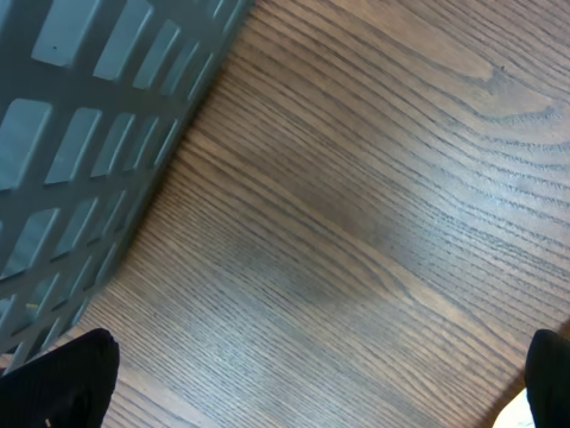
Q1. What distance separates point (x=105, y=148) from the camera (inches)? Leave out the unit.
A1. 5.9

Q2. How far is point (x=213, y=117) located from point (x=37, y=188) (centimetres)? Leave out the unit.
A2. 13.3

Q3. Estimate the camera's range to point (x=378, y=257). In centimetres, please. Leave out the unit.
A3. 23.0

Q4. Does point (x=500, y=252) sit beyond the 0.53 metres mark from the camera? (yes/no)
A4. no

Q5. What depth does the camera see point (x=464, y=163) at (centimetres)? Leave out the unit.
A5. 21.4

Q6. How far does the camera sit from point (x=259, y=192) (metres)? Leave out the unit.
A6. 0.239

